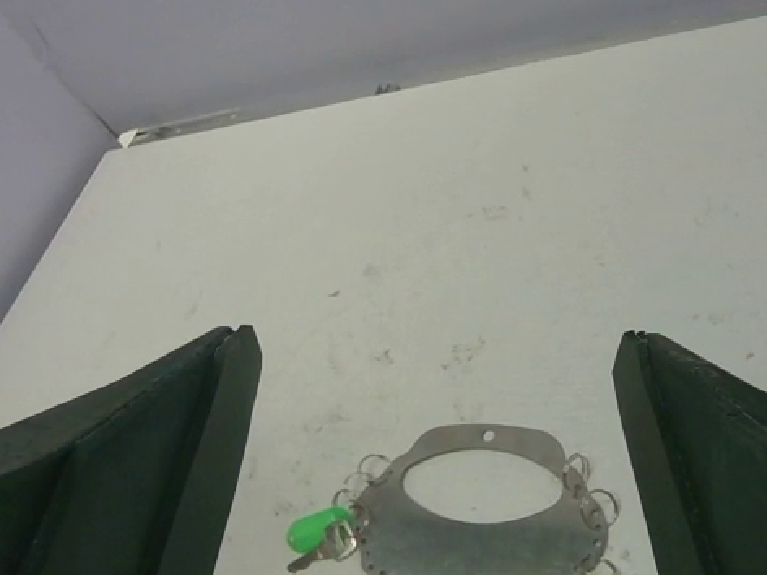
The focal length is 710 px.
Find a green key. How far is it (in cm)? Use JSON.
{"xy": [307, 530], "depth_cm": 48.8}
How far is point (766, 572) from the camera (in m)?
0.084
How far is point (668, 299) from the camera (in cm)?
50.5
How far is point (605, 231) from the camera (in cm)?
56.5
